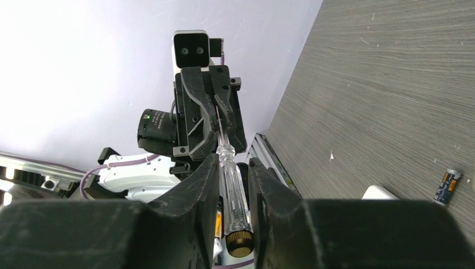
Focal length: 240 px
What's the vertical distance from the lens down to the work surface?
0.254 m
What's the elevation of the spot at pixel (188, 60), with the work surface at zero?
0.265 m
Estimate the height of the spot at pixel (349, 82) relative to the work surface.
0.000 m
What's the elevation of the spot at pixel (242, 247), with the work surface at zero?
0.220 m
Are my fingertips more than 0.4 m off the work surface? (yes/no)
No
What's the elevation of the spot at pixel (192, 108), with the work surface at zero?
0.246 m
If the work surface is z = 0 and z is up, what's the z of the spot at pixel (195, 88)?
0.248 m
